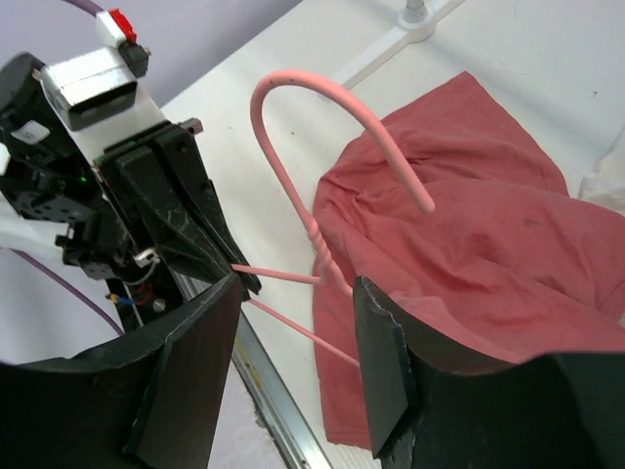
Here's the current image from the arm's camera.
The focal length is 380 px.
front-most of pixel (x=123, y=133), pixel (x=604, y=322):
pixel (x=123, y=133)
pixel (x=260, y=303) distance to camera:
50 centimetres
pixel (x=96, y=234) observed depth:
45 centimetres
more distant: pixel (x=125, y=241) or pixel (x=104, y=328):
pixel (x=104, y=328)
